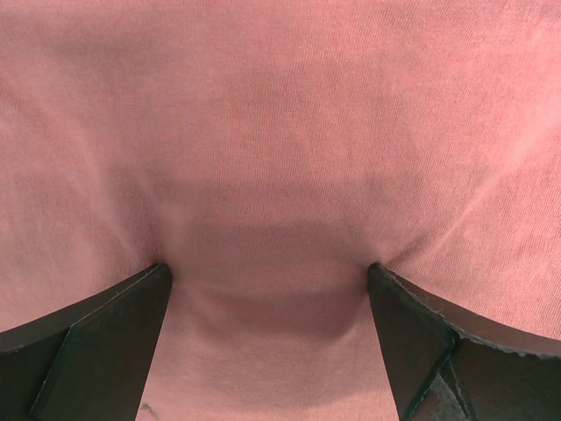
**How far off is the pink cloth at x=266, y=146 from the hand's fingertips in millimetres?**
From the end effector fingertips to the pink cloth it is 53 mm.

